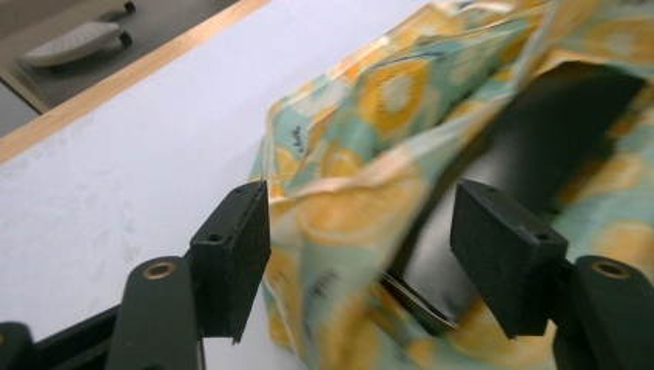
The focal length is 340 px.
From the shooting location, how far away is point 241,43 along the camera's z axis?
36.0 centimetres

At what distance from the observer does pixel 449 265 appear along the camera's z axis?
136 mm

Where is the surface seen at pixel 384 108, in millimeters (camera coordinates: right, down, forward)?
(33, -43, 190)

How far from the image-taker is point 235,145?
27.3 centimetres

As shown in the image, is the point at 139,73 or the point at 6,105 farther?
the point at 6,105

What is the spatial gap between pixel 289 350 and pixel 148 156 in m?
0.20

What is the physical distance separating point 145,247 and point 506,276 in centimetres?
22.6

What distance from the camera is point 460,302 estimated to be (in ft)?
0.41

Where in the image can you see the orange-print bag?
(363, 191)

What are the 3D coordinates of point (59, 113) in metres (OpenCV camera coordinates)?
(-0.289, -0.078, 0.358)

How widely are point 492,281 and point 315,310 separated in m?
0.07

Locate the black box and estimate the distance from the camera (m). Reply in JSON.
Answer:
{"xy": [531, 130], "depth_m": 0.178}

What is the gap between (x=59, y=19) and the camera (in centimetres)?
109.3

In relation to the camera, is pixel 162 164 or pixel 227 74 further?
pixel 227 74

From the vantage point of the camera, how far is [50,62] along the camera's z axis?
1377mm

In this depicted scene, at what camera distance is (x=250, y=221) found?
8.4cm

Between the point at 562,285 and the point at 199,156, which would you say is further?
the point at 199,156

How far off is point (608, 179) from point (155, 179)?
29.7 cm

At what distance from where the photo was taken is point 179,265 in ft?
0.22
